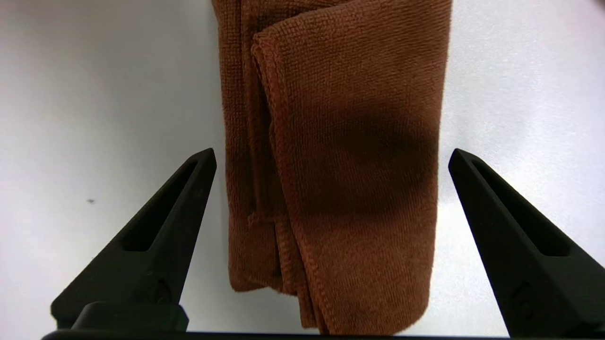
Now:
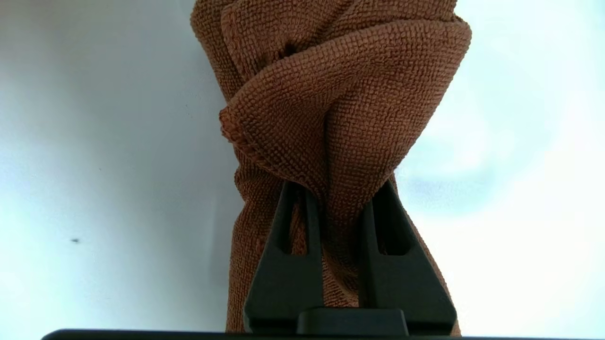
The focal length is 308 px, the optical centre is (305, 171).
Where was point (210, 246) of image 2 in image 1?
[210, 217]
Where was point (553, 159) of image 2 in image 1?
[523, 140]
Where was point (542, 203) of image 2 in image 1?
[514, 181]
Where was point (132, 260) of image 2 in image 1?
hidden
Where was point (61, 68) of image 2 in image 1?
[83, 47]
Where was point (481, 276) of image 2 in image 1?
[461, 251]
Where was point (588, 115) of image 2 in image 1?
[552, 100]
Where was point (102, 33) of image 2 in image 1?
[121, 16]
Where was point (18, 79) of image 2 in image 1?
[45, 56]
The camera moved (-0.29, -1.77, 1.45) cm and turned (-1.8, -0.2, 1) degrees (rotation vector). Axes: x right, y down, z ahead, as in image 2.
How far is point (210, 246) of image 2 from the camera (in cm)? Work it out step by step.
In image 1: (210, 217)
Lens distortion: small
With the camera's turn undone = (210, 217) rotated by (1.8, 0.2, -1) degrees = (212, 209)
Shift in y = 209 - 246 = -37 px
Pixels from centre = 209 - 171 = 38 px
Depth = (focal length * move down - pixels from centre * move ahead) / shift = (308 * (-1.77) - 38 * 1.45) / (-37) = (-545.16 - 55.1) / (-37) = -600.26 / (-37) = 16.2 cm
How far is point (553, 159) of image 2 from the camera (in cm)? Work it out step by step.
In image 1: (523, 140)
Lens distortion: small
With the camera's turn undone = (523, 140) rotated by (1.8, 0.2, -1) degrees = (525, 126)
Shift in y = 126 - 159 = -33 px
Pixels from centre = 126 - 171 = -45 px
Depth = (focal length * move down - pixels from centre * move ahead) / shift = (308 * (-1.77) - (-45) * 1.45) / (-33) = (-545.16 - (-65.25)) / (-33) = -479.91 / (-33) = 14.5 cm
